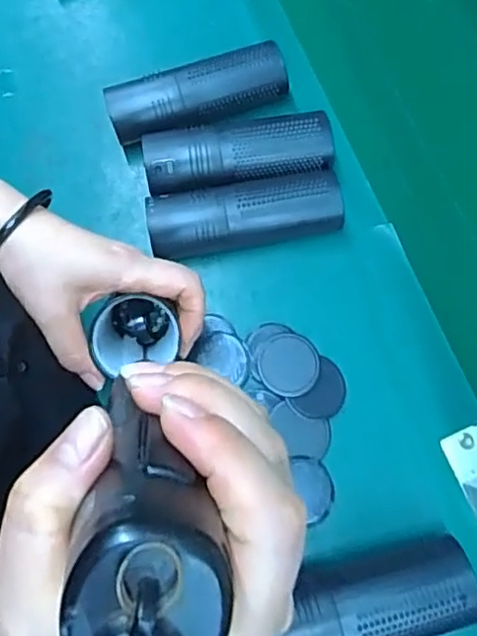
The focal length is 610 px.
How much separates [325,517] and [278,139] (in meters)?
0.303

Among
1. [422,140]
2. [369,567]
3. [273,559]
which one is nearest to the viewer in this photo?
[273,559]

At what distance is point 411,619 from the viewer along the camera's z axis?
0.459m

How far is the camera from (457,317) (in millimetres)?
609

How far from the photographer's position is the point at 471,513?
0.521m

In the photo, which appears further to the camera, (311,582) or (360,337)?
(360,337)

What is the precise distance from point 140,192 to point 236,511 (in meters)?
0.435

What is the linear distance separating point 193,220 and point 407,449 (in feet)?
0.820

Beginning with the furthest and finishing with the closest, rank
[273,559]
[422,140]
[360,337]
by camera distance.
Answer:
[422,140]
[360,337]
[273,559]

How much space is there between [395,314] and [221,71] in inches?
10.27

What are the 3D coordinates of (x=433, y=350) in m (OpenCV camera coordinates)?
(0.162, 0.020, 0.531)

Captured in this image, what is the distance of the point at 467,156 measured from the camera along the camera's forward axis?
1.982 ft

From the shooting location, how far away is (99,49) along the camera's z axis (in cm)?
57.0

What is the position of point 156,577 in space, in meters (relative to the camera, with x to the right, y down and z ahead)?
(-0.017, 0.050, 0.139)

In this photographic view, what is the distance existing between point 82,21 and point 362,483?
497 mm

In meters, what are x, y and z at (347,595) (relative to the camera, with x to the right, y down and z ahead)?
(0.073, 0.178, 0.467)

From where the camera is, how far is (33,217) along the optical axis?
35.1 cm

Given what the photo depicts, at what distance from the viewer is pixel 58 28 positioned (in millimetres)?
564

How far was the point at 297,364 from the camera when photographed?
0.520 meters

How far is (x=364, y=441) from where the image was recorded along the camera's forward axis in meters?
0.527

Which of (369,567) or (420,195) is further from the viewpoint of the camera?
(420,195)

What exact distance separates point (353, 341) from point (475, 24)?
35.3cm

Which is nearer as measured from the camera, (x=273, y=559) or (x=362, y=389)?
(x=273, y=559)
